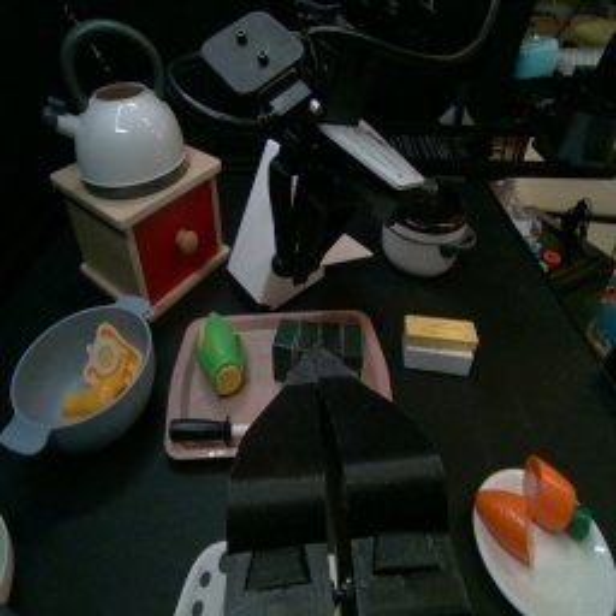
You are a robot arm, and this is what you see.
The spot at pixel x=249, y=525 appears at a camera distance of 7 centimeters.
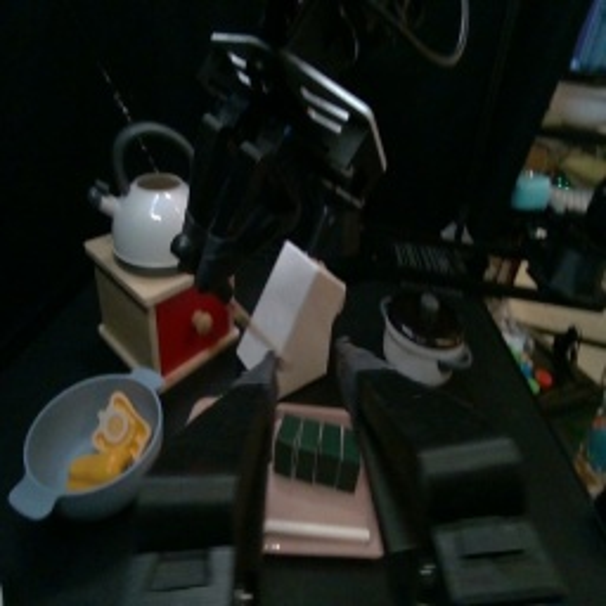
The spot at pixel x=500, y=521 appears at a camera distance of 7 centimeters.
